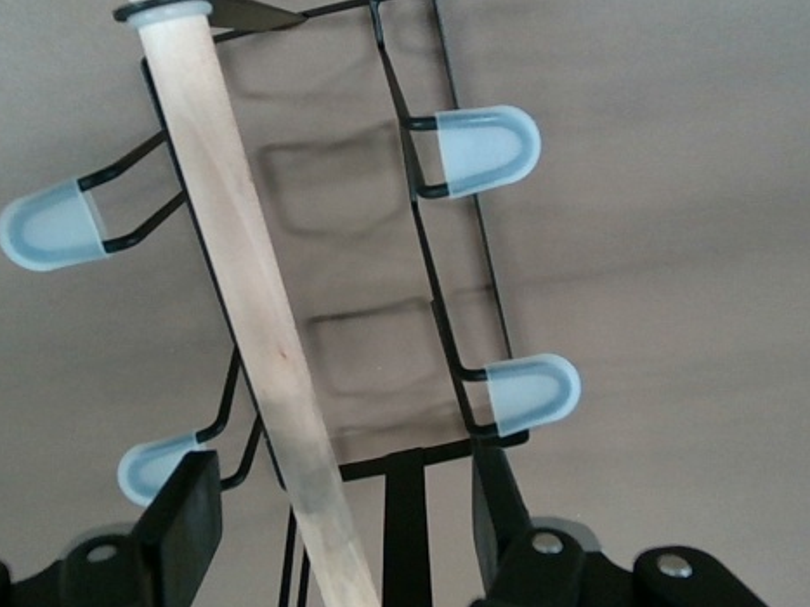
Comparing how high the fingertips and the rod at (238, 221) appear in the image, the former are lower.
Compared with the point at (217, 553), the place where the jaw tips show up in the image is higher.
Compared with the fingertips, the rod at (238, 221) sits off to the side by 2.5 centimetres left.
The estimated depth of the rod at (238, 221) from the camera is 15.8 centimetres.
